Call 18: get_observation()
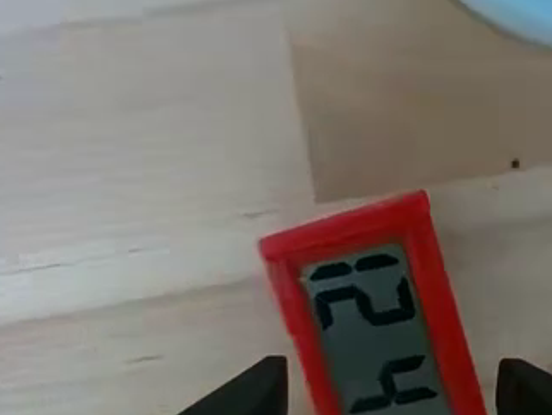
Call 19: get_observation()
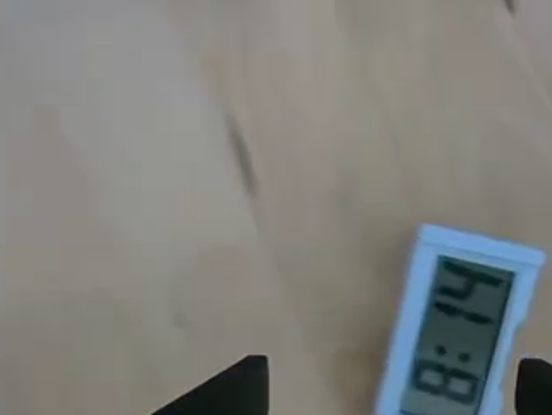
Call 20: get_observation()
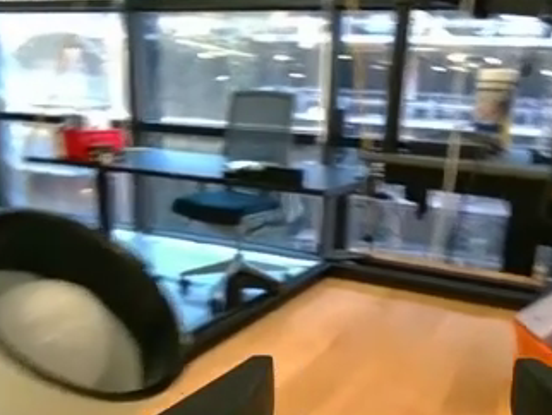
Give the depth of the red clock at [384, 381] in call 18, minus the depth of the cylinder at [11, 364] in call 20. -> -0.093m
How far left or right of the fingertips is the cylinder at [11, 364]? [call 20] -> left 0.134m
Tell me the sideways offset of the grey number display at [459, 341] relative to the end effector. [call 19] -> right 0.025m
